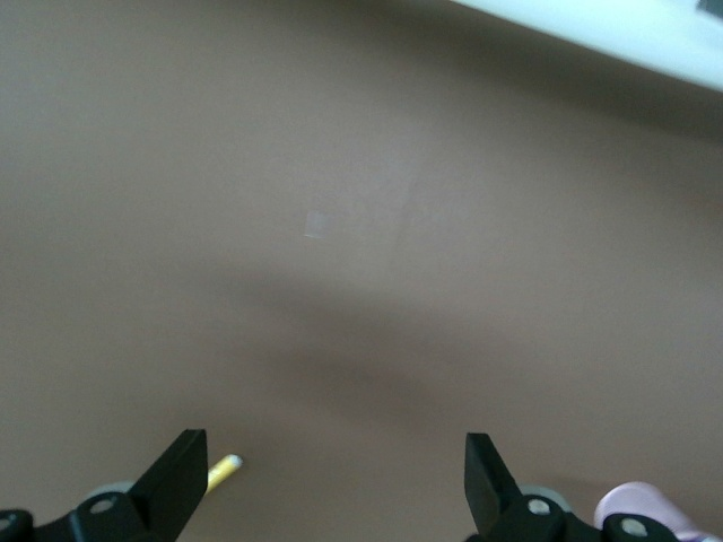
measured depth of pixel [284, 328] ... 51.5 centimeters
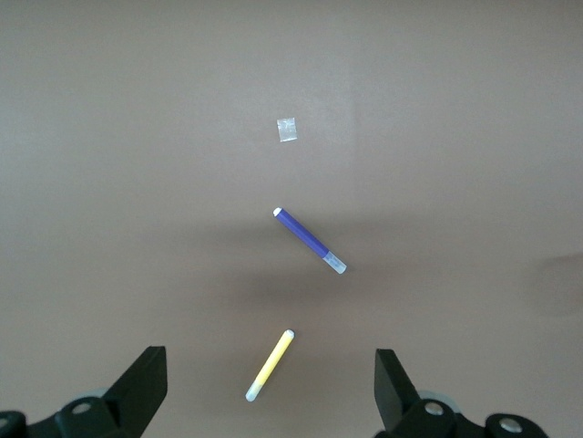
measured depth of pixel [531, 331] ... 53.0 centimeters
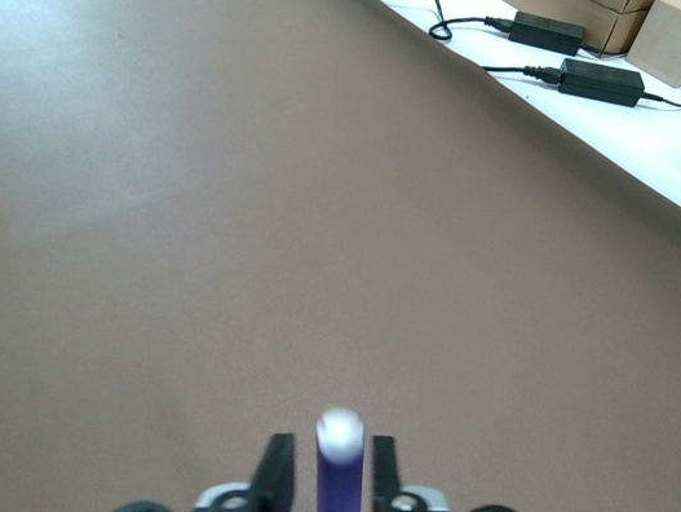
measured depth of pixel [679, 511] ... 29.5 centimeters
